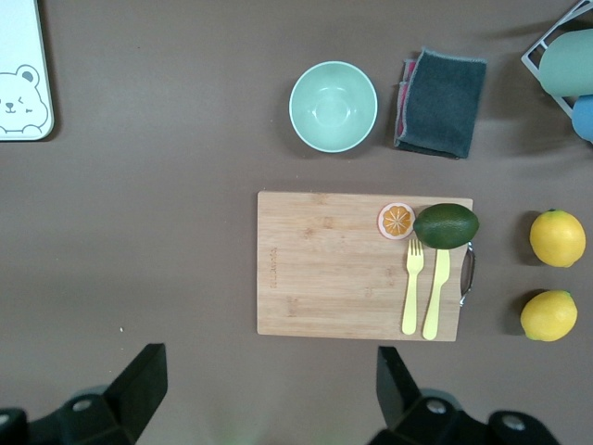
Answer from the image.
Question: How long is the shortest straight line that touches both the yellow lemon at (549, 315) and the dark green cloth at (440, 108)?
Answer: 24.2 cm

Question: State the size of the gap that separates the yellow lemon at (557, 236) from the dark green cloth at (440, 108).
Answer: 14.2 cm

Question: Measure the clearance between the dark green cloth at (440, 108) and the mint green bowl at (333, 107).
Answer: 4.0 cm

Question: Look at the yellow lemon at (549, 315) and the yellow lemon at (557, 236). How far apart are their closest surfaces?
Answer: 4.4 cm

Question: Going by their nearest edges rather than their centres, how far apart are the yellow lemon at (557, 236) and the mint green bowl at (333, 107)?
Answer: 28.4 cm

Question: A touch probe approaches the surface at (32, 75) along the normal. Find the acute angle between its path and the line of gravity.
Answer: 1 degree

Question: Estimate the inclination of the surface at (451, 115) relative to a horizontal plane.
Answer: 9 degrees

